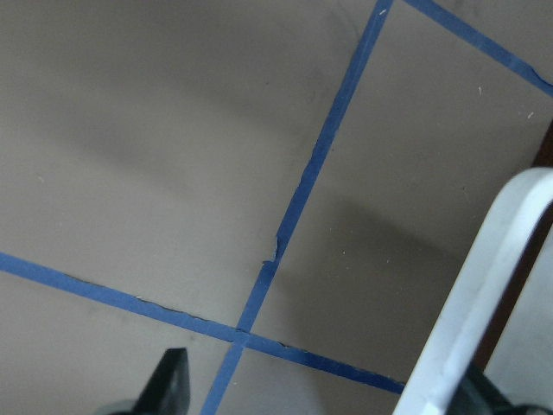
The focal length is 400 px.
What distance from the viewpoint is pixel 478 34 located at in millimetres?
268

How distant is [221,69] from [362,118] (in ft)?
0.31

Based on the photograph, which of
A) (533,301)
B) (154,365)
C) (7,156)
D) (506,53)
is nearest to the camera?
(533,301)

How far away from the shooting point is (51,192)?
22.6 centimetres

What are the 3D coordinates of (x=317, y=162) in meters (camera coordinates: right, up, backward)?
(0.023, 0.028, -0.257)

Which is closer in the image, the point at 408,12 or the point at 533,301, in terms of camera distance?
the point at 533,301

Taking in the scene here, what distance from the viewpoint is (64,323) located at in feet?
0.78

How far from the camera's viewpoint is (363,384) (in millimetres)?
292

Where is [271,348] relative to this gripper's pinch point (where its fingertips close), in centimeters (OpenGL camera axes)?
(-1.7, -3.8, -11.1)

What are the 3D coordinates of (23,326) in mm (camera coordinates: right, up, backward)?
(-151, -71, -233)

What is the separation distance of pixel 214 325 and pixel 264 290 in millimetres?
39

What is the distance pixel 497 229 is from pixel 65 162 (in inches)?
8.67

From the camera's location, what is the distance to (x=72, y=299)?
0.24 meters

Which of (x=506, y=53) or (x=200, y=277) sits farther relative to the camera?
(x=506, y=53)

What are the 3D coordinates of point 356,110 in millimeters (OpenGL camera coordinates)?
(48, 61, -258)

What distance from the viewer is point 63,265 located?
23.3 centimetres

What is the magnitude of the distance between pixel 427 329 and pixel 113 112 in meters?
0.26

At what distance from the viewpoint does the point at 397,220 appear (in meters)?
0.28

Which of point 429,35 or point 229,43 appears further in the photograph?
point 429,35

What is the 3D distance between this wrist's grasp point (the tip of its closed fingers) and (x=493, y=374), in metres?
0.10

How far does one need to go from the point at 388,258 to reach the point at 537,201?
0.13 m

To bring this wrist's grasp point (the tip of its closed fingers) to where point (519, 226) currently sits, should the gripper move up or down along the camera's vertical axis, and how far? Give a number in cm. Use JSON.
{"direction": "up", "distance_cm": 5.2}

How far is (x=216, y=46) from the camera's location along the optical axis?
233 mm

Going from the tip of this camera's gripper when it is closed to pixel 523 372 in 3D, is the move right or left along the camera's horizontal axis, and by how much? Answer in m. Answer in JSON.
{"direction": "right", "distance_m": 0.100}

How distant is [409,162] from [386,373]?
155mm

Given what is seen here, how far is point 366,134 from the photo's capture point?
0.860 ft

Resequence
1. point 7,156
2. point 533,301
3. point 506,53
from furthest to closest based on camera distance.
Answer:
point 506,53
point 7,156
point 533,301
